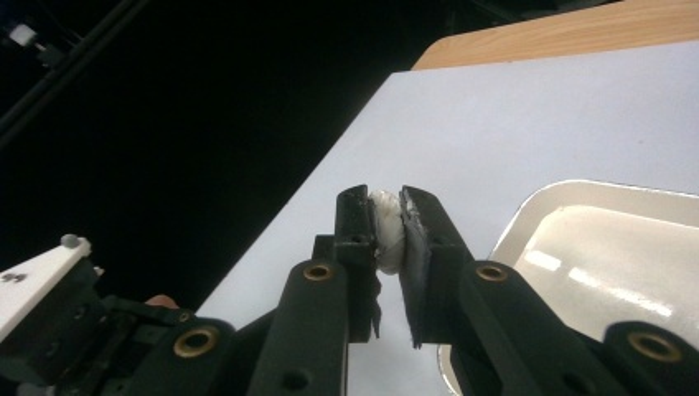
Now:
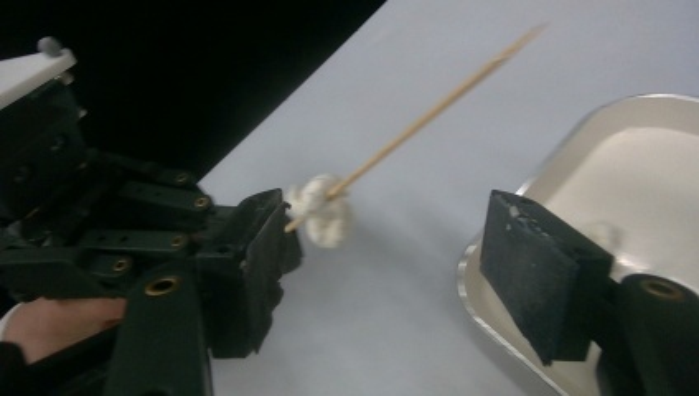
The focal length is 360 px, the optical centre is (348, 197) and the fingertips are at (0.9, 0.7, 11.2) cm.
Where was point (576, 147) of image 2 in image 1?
[521, 229]
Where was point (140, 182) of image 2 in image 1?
[151, 325]
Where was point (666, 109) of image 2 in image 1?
[579, 190]
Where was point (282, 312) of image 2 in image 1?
out of view
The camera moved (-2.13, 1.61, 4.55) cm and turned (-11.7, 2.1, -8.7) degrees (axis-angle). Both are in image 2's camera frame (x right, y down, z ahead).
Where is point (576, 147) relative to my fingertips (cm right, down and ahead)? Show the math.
In image 1: (521, 229)
Lens distortion: small
Corrected for the turn = (521, 229) rotated by (11.7, -2.1, 8.7) degrees = (503, 180)
Shift in x = 503 − 576 = -73 px
Pixels from centre = 503 − 348 = 155 px
Depth = (focal length × move right − pixels from centre × move ahead) ÷ shift = (360 × (-2.13) − 155 × 4.55) ÷ (-73) = (-766.8 − 705.25) ÷ (-73) = -1472.05 ÷ (-73) = 20.2 cm
Right of the camera = (x − centre x) × depth ÷ focal length = (576 − 348) × 20.2 ÷ 360 = 12.8 cm
Down from the camera = (y − centre y) × depth ÷ focal length = (147 − 197) × 20.2 ÷ 360 = -2.8 cm
From the fingertips = (right, down, depth) − fingertips = (12.8, -2.8, 20.2) − (0.9, 0.7, 11.2) = (11.9, -3.5, 9.0) cm
Between the fingers? no
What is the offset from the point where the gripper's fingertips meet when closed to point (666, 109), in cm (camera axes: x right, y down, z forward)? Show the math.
In image 1: (579, 190)
Lens distortion: small
Corrected for the turn = (579, 190) rotated by (11.7, -2.1, 8.7) degrees = (568, 151)
Shift in x = 568 − 666 = -98 px
Pixels from centre = 568 − 348 = 220 px
Depth = (focal length × move right − pixels from centre × move ahead) ÷ shift = (360 × (-2.13) − 220 × 4.55) ÷ (-98) = (-766.8 − 1001) ÷ (-98) = -1767.8 ÷ (-98) = 18.0 cm
Right of the camera ≈ 16.1 cm
Down from the camera ≈ -4.5 cm
From the fingertips = (right, down, depth) − fingertips = (16.1, -4.5, 18.0) − (0.9, 0.7, 11.2) = (15.2, -5.2, 6.8) cm
Between the fingers? no
